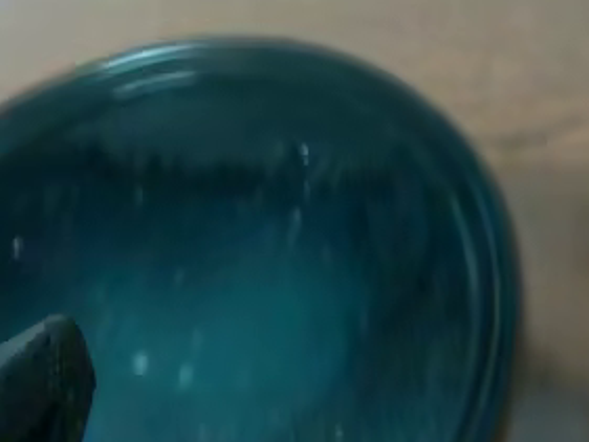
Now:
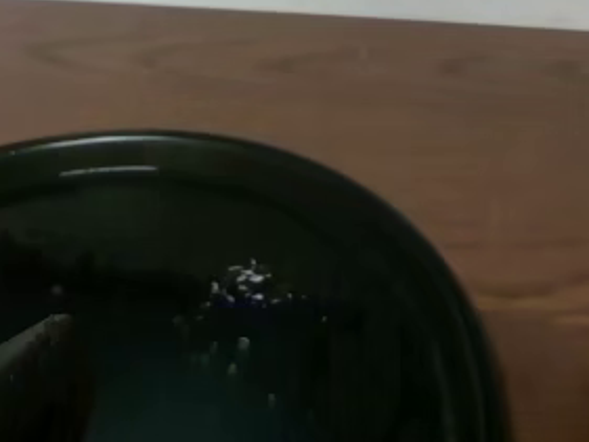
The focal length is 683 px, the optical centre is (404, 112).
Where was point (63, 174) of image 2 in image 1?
[116, 90]
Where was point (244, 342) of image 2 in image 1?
[296, 213]
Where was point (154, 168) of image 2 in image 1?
[192, 73]
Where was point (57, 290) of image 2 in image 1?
[139, 192]
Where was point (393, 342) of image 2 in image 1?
[419, 198]
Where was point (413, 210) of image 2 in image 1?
[424, 78]
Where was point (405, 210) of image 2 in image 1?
[417, 79]
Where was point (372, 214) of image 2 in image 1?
[387, 91]
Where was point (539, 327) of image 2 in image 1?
[541, 169]
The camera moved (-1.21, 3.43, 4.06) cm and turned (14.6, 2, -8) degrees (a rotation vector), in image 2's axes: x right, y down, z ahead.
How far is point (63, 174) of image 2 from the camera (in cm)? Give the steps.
Same point in image 1: (116, 90)
Lens distortion: small
Corrected for the turn = (116, 90) rotated by (-14.6, -2, 8) degrees = (76, 223)
Parallax in y = 223 - 174 = 49 px
Pixels from centre = 223 - 112 = 111 px
Depth = (focal length · move down - pixels from centre · move ahead) / parallax = (683 · 3.43 - 111 · 4.06) / 49 = (2342.69 - 450.66) / 49 = 1892.03 / 49 = 38.6 cm
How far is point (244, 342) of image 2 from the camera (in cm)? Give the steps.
Same point in image 1: (296, 213)
Lens distortion: small
Corrected for the turn = (296, 213) rotated by (-14.6, -2, 8) degrees = (236, 383)
Parallax in y = 383 - 342 = 41 px
Pixels from centre = 383 - 112 = 271 px
Depth = (focal length · move down - pixels from centre · move ahead) / parallax = (683 · 3.43 - 271 · 4.06) / 41 = (2342.69 - 1100.26) / 41 = 1242.43 / 41 = 30.3 cm
